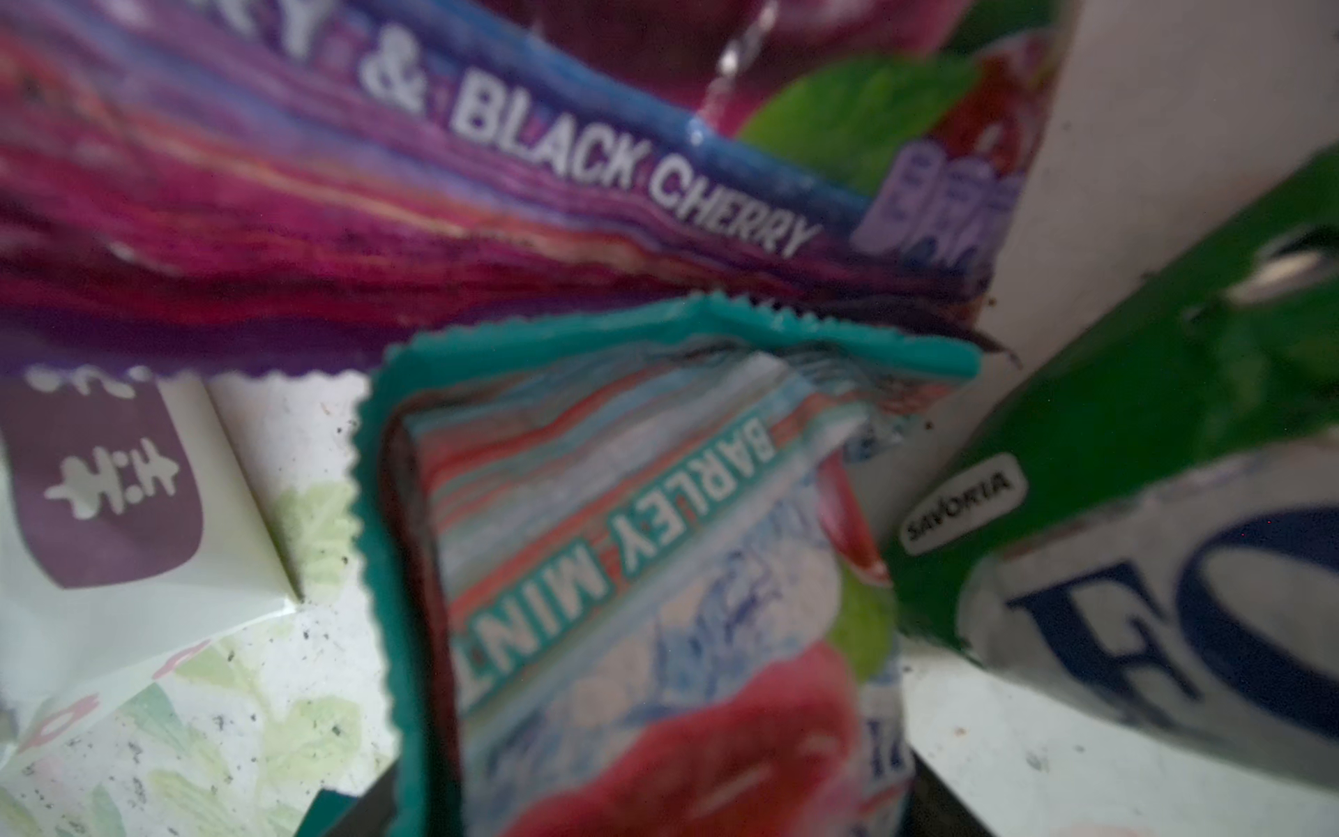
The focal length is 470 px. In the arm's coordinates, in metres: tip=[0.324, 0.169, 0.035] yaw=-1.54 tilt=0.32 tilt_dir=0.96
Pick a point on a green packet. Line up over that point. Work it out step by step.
Green packet: at (1118, 553)
Going straight down, the gripper lands at: (675, 633)
Gap right in the image: about 0.061 m
Gap up in the image: about 0.048 m
Image right, in the arm's axes = (cos(yaw), sin(yaw)) = (cos(-1.54), sin(-1.54)) = (0.031, -1.000)
Image up, in the arm's axes = (-sin(yaw), cos(yaw)) = (1.000, 0.031)
Move = gap right * image right + gap up * image up = 0.061 * (0.031, -1.000) + 0.048 * (1.000, 0.031) = (0.050, -0.060) m
Goal = tip + move = (0.324, 0.169) + (0.050, -0.060) = (0.374, 0.109) m
Length of the move = sqrt(0.050^2 + (-0.060)^2) = 0.078 m
Lined up before the move (within 0.02 m)? 0.078 >= 0.02, so no
